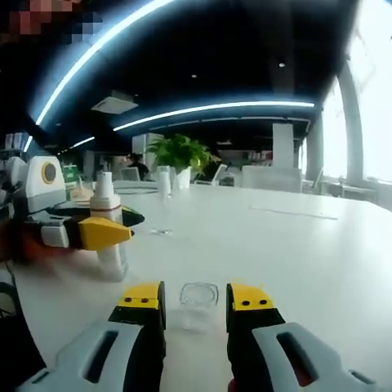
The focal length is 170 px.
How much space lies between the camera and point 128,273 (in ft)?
0.601

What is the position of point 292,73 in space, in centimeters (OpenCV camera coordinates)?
(164.0, -214.1, 209.4)

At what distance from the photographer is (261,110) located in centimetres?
374.3

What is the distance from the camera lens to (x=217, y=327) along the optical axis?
0.110 meters

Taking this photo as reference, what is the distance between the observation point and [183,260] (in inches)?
8.83

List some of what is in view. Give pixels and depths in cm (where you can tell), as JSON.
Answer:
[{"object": "clear cover", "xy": [199, 303]}, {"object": "table", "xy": [341, 269], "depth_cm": 16.0}, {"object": "bottle", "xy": [106, 201], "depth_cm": 14.7}]

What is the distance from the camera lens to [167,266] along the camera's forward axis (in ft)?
0.682

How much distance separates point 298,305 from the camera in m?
0.121

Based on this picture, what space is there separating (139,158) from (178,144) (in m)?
2.953

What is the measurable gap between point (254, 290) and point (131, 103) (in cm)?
418.4

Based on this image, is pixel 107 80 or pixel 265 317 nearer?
pixel 265 317

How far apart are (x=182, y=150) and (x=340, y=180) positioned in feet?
7.771

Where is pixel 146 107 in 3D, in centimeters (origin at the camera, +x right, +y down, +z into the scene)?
(-121.0, -215.7, 371.0)

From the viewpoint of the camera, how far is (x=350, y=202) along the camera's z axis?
2.176 feet

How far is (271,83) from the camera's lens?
2547mm

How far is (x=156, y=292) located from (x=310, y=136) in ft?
17.290

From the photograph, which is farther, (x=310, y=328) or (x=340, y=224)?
(x=340, y=224)

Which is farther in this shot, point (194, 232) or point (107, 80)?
point (107, 80)
